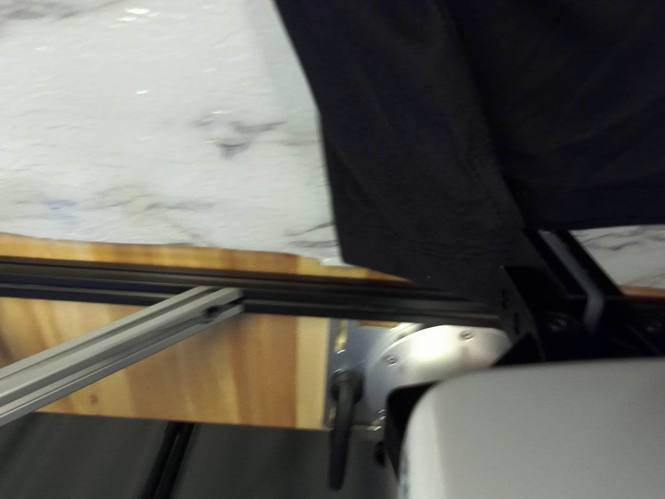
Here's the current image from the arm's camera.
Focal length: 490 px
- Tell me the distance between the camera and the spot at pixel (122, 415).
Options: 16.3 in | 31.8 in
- 16.3 in
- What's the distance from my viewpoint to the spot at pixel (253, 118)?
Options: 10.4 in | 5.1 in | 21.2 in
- 10.4 in
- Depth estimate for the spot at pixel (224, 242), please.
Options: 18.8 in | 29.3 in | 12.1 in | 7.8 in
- 12.1 in
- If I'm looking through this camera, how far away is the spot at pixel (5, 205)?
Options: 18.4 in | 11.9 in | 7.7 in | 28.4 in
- 11.9 in
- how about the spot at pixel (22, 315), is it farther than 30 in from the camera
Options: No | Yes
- No
